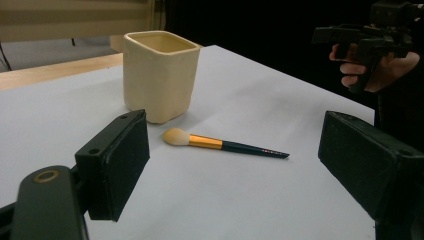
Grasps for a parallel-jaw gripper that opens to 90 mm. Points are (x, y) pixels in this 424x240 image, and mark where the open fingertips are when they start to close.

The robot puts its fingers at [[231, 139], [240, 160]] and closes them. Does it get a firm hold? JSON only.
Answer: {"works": true}

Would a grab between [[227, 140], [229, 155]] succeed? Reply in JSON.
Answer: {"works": true}

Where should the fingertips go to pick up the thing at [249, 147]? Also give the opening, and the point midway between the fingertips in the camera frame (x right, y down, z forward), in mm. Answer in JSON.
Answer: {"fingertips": [[213, 136], [215, 155]], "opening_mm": 40, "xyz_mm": [3, 36, 308]}

